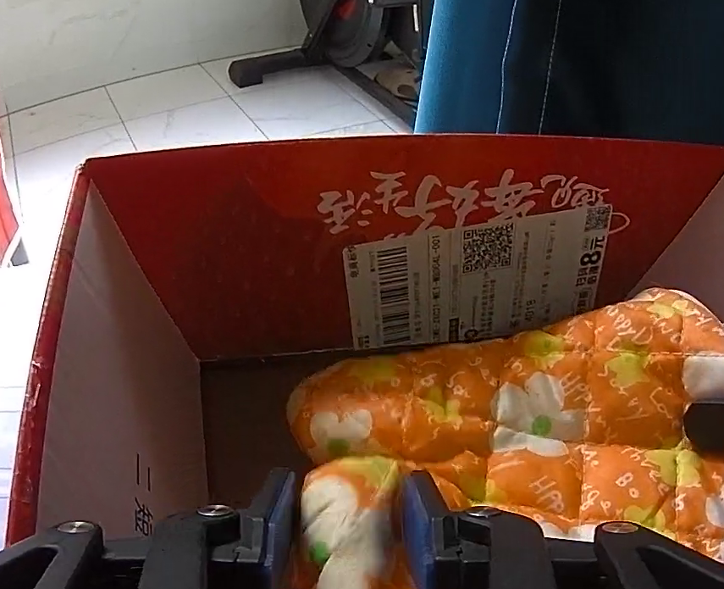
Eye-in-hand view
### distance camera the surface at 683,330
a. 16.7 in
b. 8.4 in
b. 8.4 in

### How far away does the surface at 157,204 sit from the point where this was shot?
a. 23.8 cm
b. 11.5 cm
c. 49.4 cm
a. 23.8 cm

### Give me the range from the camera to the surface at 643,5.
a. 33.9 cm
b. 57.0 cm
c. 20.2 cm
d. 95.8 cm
a. 33.9 cm

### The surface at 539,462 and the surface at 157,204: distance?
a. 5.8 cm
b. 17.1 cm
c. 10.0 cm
b. 17.1 cm

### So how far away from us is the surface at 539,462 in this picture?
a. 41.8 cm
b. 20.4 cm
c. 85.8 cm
b. 20.4 cm

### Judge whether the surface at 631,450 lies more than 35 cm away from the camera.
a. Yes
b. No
b. No

